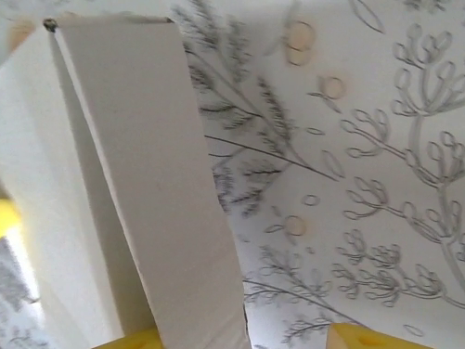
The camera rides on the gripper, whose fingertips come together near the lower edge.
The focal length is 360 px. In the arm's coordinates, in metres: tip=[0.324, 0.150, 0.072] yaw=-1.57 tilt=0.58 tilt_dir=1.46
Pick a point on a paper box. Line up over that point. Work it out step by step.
Paper box: pixel (123, 102)
Going straight down, the gripper lands at: (333, 247)
Error right in the picture ≈ -0.023 m
Error up in the picture ≈ 0.059 m
Picture right, in the arm's axes = (cos(yaw), sin(yaw)) = (cos(-1.57), sin(-1.57)) = (0.001, -1.000)
Picture up, in the arm's axes = (-sin(yaw), cos(yaw)) = (1.000, 0.001)
Move = error right × picture right + error up × picture up = -0.023 × (0.001, -1.000) + 0.059 × (1.000, 0.001) = (0.059, 0.023) m
Goal = tip + move = (0.324, 0.150) + (0.059, 0.023) = (0.383, 0.173) m
Length of the move = √(0.059² + 0.023²) = 0.063 m
Lined up already (within 0.02 m)? 0.063 ≥ 0.02, so no
